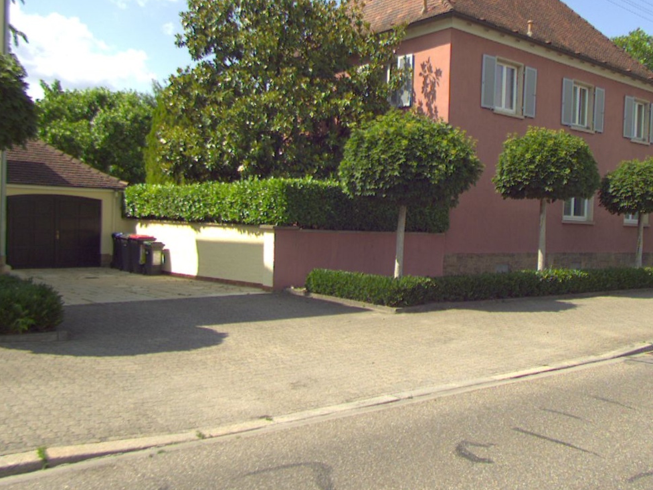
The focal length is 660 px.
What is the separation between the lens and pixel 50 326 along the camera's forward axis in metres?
8.25

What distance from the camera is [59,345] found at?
7.96 meters

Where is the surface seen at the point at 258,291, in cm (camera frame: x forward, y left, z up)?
(1419, 143, -95)

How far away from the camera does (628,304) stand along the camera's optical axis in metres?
13.4

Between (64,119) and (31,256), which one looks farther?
(64,119)

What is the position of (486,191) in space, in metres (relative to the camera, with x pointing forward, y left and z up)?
(18.10, -4.44, 1.43)

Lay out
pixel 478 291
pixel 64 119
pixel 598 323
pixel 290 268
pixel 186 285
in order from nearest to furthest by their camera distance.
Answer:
pixel 598 323 → pixel 478 291 → pixel 290 268 → pixel 186 285 → pixel 64 119

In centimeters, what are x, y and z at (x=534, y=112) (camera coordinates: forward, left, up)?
(1917, -614, 375)

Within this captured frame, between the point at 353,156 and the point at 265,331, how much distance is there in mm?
4132

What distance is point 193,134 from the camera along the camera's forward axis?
16.9 meters

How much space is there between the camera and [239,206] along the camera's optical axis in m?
15.2

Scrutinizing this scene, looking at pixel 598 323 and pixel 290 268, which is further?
pixel 290 268

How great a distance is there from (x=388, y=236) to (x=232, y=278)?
3.84 meters

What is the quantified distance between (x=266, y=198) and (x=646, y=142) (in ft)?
51.8

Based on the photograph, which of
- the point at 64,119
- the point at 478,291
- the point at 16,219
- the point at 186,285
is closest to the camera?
the point at 478,291

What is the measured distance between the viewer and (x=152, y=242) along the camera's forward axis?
732 inches

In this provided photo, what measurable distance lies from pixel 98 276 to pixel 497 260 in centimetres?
1109

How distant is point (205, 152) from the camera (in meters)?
16.8

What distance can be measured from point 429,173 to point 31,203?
13006mm

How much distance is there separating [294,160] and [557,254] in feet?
30.0

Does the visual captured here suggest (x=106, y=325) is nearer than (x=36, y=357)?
No

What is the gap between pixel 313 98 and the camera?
16.4 metres

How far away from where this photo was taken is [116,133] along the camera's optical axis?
35.6 m
